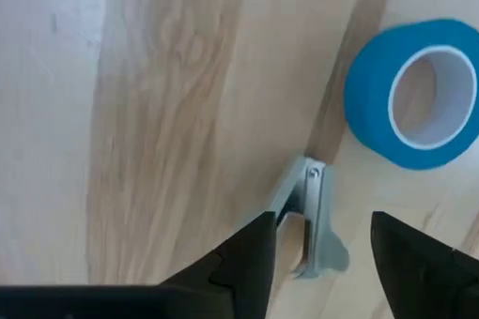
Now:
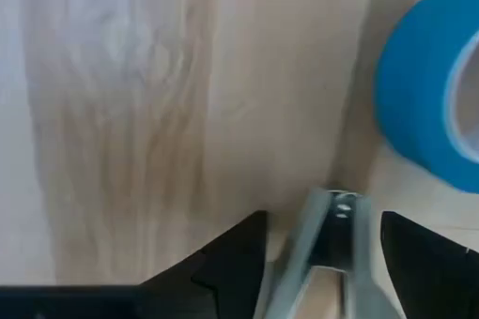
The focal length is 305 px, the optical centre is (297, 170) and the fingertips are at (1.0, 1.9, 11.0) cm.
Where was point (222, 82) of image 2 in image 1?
[237, 69]
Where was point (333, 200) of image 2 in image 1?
[308, 166]
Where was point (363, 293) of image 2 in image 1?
[324, 239]
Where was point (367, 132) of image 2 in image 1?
[337, 118]
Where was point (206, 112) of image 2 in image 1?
[222, 90]
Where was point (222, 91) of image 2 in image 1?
[236, 77]
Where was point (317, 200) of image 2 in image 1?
[296, 164]
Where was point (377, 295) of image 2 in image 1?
[333, 241]
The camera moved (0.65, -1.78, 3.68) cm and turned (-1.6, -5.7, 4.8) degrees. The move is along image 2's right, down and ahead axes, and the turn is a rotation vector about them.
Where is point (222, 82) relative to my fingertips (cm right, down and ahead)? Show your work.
Match in image 1: (237, 69)
Lens distortion: small
Without the rotation = (237, 69) rotated by (1.6, 5.7, -4.8) degrees = (259, 65)
Parallax in x = 259 - 222 = 37 px
Pixels from centre = 259 - 297 = -38 px
Depth = (focal length * move right - pixels from centre * move ahead) / parallax = (305 * 0.65 - (-38) * 3.68) / 37 = (198.25 - (-139.84)) / 37 = 338.09 / 37 = 9.1 cm
Right of the camera = (x - centre x) * depth / focal length = (222 - 297) * 9.1 / 305 = -2.2 cm
Down from the camera = (y - centre y) * depth / focal length = (82 - 170) * 9.1 / 305 = -2.6 cm
From the fingertips = (right, down, depth) - fingertips = (-2.2, -2.6, 9.1) - (1.0, 1.9, 11.0) = (-3.2, -4.5, -1.9) cm
Is that point where the fingertips would close? no
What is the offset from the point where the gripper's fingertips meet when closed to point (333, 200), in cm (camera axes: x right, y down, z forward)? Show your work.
Match in image 1: (308, 166)
Lens distortion: small
Without the rotation = (308, 166) rotated by (1.6, 5.7, -4.8) degrees = (338, 155)
Parallax in y = 155 - 200 = -45 px
Pixels from centre = 155 - 170 = -15 px
Depth = (focal length * move down - pixels from centre * move ahead) / parallax = (305 * (-1.78) - (-15) * 3.68) / (-45) = (-542.9 - (-55.2)) / (-45) = -487.7 / (-45) = 10.8 cm
Right of the camera = (x - centre x) * depth / focal length = (333 - 297) * 10.8 / 305 = 1.3 cm
Down from the camera = (y - centre y) * depth / focal length = (200 - 170) * 10.8 / 305 = 1.1 cm
From the fingertips = (right, down, depth) - fingertips = (1.3, 1.1, 10.8) - (1.0, 1.9, 11.0) = (0.3, -0.8, -0.2) cm
Is that point where the fingertips would close? yes
